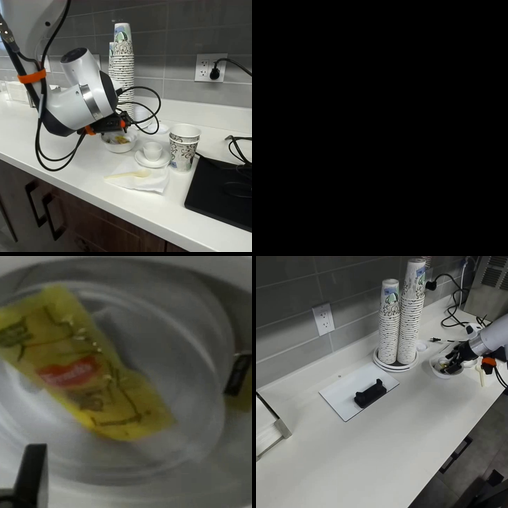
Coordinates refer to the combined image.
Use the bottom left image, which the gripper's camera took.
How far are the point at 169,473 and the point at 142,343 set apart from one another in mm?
65

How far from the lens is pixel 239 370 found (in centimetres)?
17.5

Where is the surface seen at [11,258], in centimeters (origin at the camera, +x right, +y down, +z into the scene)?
(-2.9, -3.2, 11.6)

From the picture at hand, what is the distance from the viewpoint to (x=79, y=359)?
153 mm

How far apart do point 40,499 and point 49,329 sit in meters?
0.052

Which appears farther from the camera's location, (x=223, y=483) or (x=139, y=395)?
(x=223, y=483)

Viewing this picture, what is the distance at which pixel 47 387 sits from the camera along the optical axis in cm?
16.4

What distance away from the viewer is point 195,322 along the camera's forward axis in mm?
154

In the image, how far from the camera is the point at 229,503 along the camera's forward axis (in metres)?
0.190

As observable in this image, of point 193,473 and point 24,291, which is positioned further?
point 193,473

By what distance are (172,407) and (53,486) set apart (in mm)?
67

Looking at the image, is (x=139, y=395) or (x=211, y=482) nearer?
(x=139, y=395)

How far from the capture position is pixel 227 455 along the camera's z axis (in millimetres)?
189

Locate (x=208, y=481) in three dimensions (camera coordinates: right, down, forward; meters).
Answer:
(0.034, 0.042, 0.193)

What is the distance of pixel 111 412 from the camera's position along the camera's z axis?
175mm

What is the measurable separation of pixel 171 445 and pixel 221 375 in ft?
0.133

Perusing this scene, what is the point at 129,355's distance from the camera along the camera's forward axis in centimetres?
16.3
